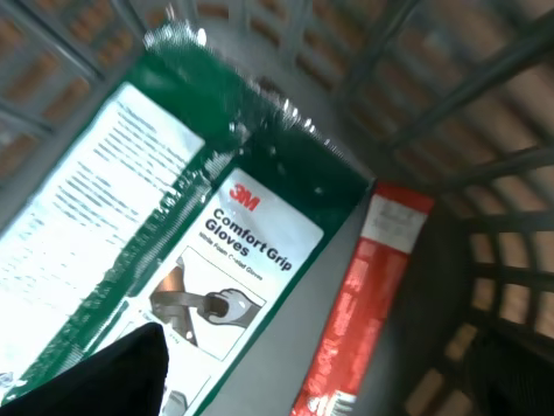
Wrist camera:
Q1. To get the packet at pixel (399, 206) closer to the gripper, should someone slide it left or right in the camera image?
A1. left

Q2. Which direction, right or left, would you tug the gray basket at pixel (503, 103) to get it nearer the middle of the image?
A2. left

